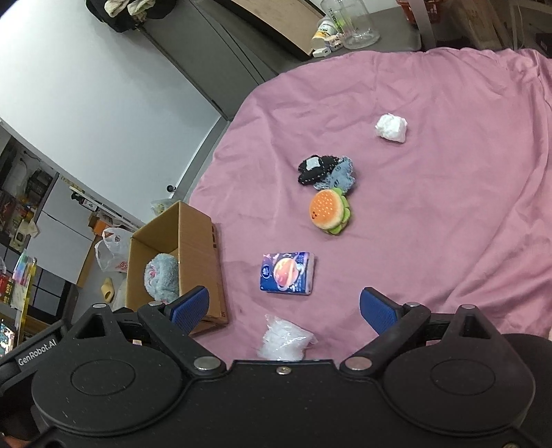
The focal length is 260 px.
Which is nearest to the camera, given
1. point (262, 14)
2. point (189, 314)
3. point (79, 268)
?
point (189, 314)

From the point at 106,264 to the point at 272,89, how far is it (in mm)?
1312

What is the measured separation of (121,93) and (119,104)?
2.81 inches

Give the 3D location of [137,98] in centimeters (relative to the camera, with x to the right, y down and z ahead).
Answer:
(-83.5, -73.7, 115.8)

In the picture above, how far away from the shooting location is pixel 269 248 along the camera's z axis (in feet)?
1.239

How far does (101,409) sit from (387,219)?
1.018 feet

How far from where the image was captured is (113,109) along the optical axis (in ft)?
3.478

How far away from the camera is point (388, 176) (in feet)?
1.048

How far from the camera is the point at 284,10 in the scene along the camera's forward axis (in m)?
0.667

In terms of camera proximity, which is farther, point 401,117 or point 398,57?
point 398,57

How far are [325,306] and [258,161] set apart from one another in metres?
0.314

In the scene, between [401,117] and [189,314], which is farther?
[401,117]

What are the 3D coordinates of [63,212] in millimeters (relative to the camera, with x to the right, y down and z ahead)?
(-2016, -132, 1712)

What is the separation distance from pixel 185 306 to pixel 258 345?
0.244 metres

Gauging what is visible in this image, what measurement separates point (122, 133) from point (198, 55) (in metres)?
0.617

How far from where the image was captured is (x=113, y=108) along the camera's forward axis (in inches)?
41.69

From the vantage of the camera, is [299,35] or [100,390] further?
[299,35]

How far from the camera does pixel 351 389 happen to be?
47mm

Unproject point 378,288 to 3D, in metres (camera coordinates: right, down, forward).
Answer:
(0.103, 0.067, 0.261)

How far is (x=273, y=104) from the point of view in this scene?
1.799 ft

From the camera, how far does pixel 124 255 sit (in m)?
1.228

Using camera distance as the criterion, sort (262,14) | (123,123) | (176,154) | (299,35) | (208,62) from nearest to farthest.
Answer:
(262,14)
(299,35)
(123,123)
(208,62)
(176,154)

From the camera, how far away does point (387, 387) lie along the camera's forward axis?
4.6cm
